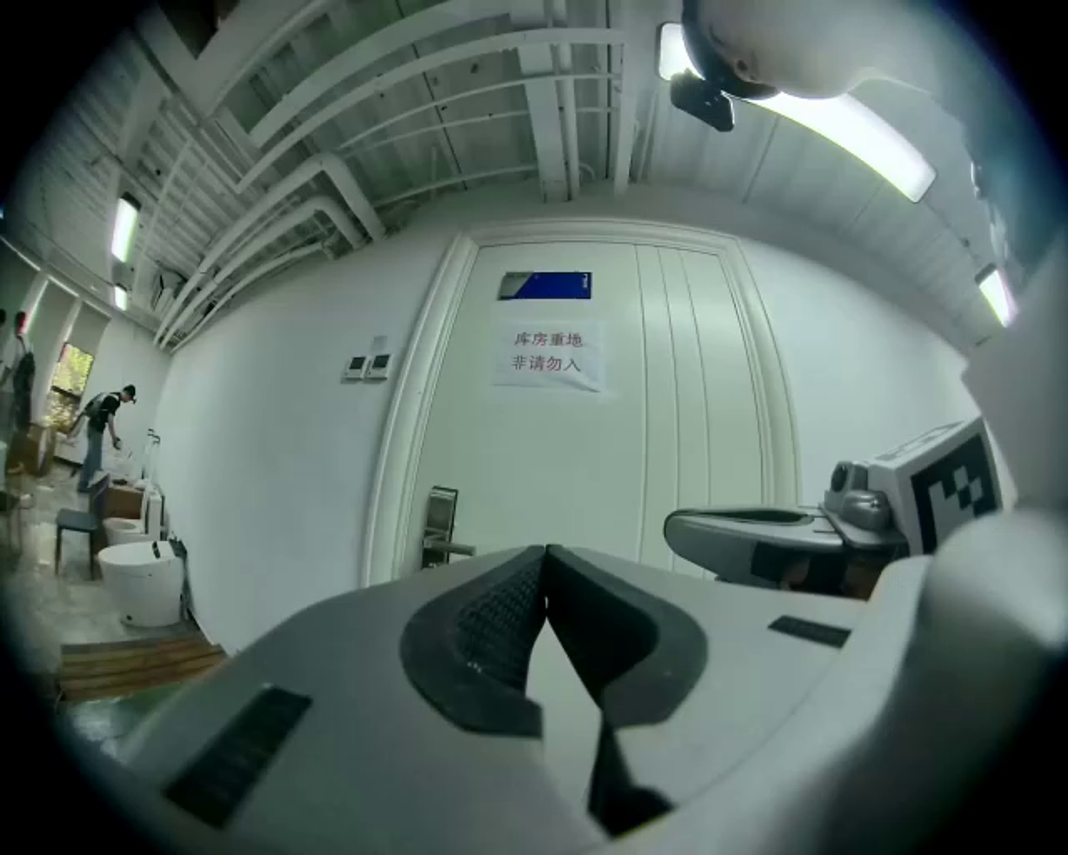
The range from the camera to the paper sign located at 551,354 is 65.1 cm.
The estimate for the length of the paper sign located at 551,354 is 28.6 cm.
